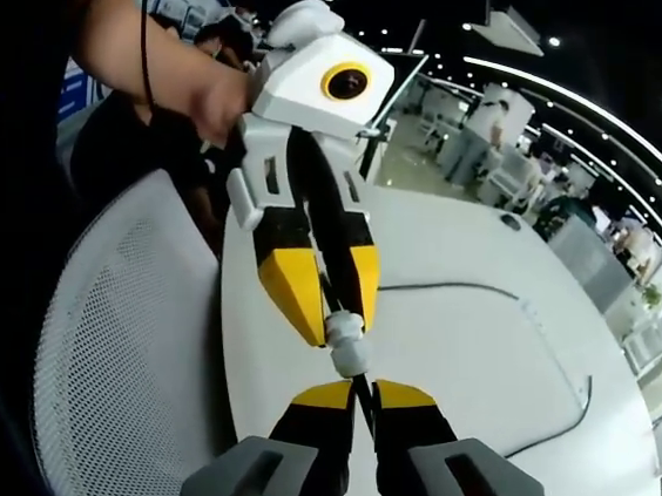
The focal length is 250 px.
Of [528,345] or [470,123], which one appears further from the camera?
[470,123]

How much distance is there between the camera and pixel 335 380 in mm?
250

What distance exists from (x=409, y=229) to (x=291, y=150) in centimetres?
42.8

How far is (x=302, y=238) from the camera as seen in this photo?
0.118 m

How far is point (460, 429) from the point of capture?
214 millimetres

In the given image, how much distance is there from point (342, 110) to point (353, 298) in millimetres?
111

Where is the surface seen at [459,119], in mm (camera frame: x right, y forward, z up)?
(2572, 4145, 2734)

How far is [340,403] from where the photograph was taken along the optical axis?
77 millimetres

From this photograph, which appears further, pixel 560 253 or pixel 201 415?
pixel 560 253

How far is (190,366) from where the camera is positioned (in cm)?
21.5

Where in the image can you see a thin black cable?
(364, 399)

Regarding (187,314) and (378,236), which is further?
(378,236)

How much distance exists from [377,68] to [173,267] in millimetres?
273

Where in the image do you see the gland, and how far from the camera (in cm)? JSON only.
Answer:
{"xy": [345, 342], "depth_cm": 10.8}

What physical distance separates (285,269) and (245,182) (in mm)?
50

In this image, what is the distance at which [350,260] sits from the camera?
0.134 metres

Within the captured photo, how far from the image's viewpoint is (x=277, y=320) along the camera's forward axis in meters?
0.294

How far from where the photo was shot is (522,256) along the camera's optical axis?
0.615 m

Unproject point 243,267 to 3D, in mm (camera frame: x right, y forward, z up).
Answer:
(-127, 344, -28)
